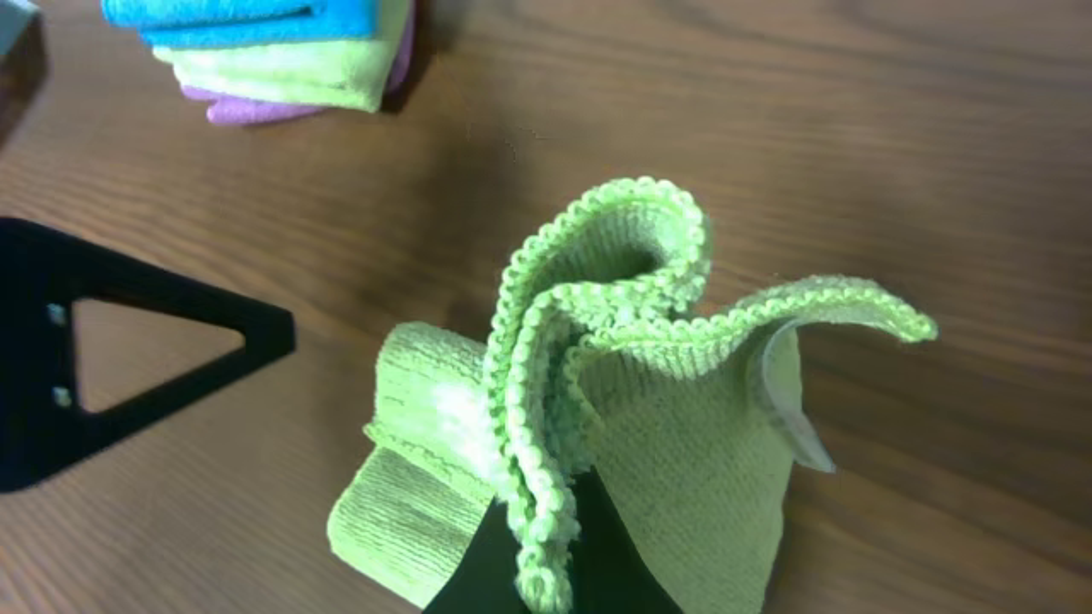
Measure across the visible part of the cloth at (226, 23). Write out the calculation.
Physical size ≈ 13.8 cm
Endpoints: (115, 23), (376, 23)
Size in pixels = 376 - 115 = 261 px
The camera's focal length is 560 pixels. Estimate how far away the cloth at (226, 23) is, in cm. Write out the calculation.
Distance from the camera = focal length · physical size / size in pixels = 560 · 13.8 / 261 = 29.6 cm
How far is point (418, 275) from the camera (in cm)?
28.7
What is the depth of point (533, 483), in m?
0.078
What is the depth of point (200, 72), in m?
0.339
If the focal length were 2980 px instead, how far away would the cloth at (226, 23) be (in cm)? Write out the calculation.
Distance from the camera = focal length · physical size / size in pixels = 2980 · 13.8 / 261 = 157.6 cm
